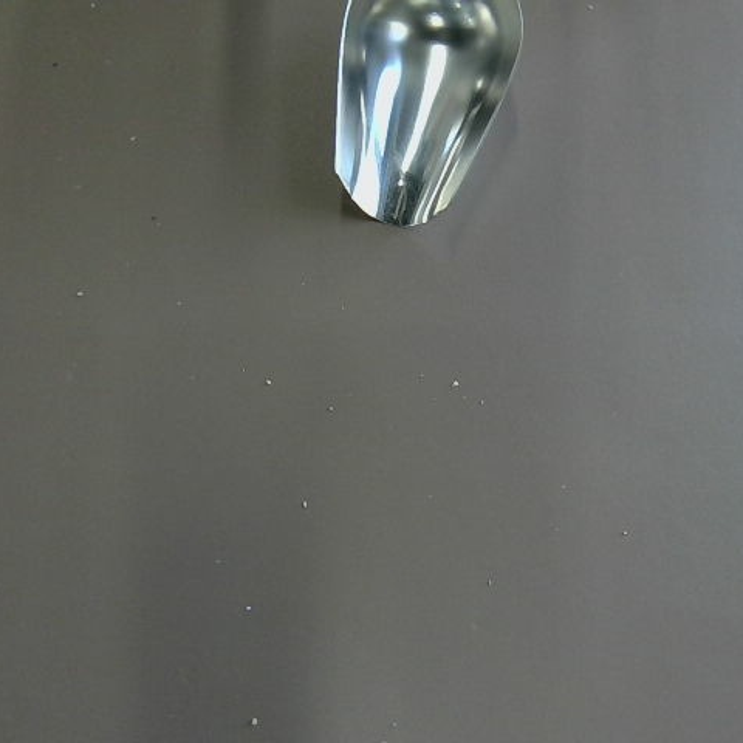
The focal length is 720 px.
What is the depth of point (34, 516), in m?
0.378
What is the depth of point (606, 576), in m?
0.378
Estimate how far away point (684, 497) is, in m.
0.385
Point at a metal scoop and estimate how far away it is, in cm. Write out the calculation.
Pixel: (427, 65)
Edge pixels: (338, 108), (494, 114)
Size in pixels = √((494 − 338)² + (114 − 108)²) = 156 px
Actual size ≈ 8.6 cm
Distance from the camera = focal length × actual size ÷ size in pixels = 720 × 8.6 ÷ 156 = 39.7 cm
